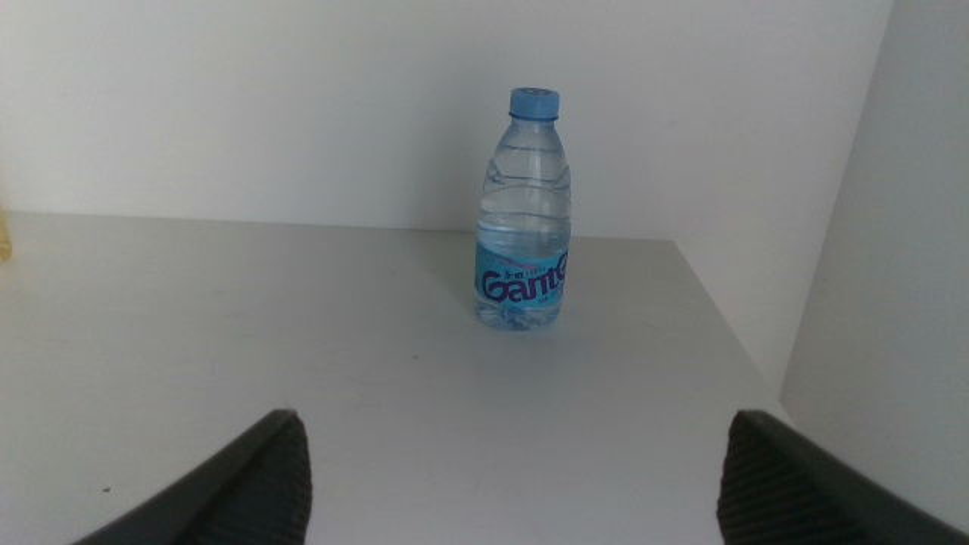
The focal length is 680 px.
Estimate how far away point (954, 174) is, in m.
0.52
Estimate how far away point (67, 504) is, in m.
0.33
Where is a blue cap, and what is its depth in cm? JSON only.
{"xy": [533, 100], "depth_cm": 45.9}
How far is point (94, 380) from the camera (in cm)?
41.5
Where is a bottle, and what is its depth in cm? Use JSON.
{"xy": [526, 197], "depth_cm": 47.0}
